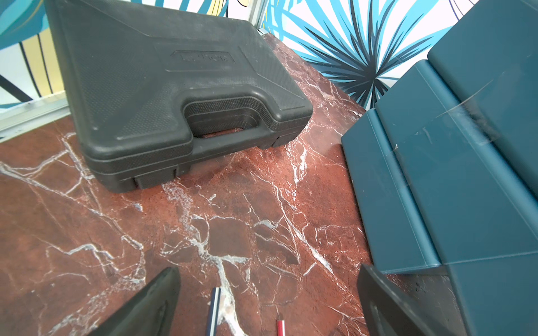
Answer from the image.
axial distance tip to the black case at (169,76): 13 cm
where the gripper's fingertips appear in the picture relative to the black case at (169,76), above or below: below
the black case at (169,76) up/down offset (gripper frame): 8 cm up
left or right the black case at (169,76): left
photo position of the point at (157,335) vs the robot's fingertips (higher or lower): lower
